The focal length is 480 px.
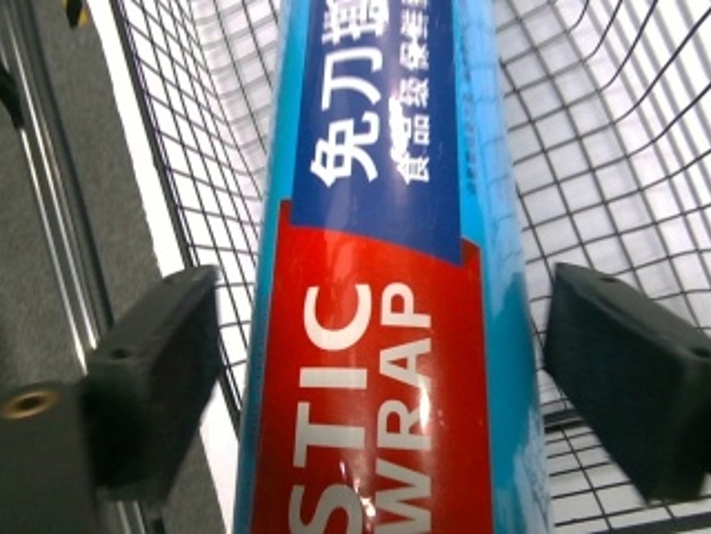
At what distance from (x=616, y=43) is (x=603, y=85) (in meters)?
0.015

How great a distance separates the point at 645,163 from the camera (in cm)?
18.4

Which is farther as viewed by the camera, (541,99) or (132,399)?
(541,99)

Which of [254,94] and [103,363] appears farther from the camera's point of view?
[254,94]

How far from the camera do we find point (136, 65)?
0.150 meters

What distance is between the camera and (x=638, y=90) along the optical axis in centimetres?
18.3

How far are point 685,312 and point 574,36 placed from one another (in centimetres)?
11.2

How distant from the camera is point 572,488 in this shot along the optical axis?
0.590 ft

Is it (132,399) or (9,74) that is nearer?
(132,399)

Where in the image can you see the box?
(383, 223)

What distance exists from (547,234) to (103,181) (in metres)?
1.022

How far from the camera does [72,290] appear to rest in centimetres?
101.2

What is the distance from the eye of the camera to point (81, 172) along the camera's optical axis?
101.1 centimetres

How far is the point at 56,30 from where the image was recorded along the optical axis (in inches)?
41.20

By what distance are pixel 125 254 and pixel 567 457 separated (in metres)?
0.974

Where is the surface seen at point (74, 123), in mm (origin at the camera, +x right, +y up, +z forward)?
(-616, 314, 1021)

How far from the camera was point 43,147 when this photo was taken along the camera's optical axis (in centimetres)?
103.9

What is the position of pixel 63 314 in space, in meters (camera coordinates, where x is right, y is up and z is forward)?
(-0.637, -0.104, 1.015)
